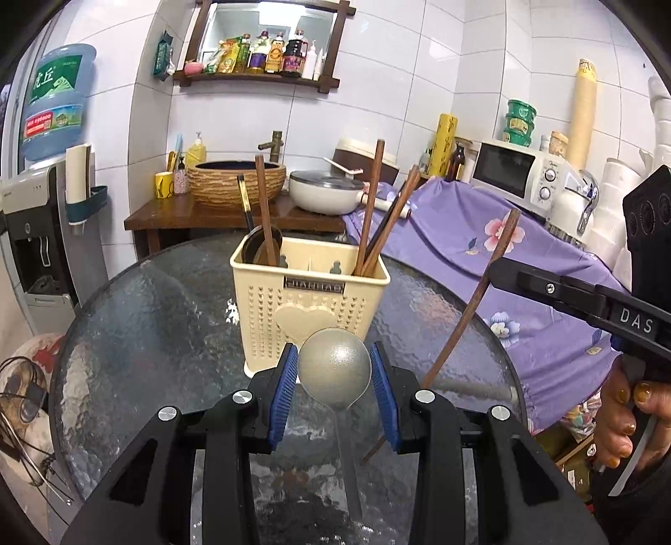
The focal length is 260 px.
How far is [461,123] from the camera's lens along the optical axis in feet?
3.613

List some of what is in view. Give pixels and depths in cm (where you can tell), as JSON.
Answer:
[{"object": "brown chopstick", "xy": [474, 302]}, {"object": "microwave", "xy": [516, 176], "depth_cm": 76.8}, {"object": "cream perforated utensil holder", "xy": [310, 310], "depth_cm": 23.5}, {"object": "round glass table", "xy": [147, 315]}, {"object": "grey spoon", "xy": [334, 361], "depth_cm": 12.1}, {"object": "water dispenser", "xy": [29, 235]}]

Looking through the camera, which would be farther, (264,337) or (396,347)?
(396,347)

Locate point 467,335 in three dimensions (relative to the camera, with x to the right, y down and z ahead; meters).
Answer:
(0.251, 0.101, 0.435)

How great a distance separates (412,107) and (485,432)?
1.506 meters

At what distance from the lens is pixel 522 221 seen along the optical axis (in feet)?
2.258

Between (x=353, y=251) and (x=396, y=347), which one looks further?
(x=396, y=347)

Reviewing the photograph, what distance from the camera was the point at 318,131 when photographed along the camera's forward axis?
1.096 m

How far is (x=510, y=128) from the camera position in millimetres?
782

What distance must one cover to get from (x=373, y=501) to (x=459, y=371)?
244mm

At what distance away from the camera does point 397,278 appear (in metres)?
0.580

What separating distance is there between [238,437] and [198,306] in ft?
1.240

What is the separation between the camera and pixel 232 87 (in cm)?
86.2

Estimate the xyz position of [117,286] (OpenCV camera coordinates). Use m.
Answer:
(-0.426, 0.008, 0.369)

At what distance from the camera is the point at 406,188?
0.842ft

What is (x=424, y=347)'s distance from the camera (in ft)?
1.285

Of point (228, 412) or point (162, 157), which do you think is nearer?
point (228, 412)

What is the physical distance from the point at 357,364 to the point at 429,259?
792mm
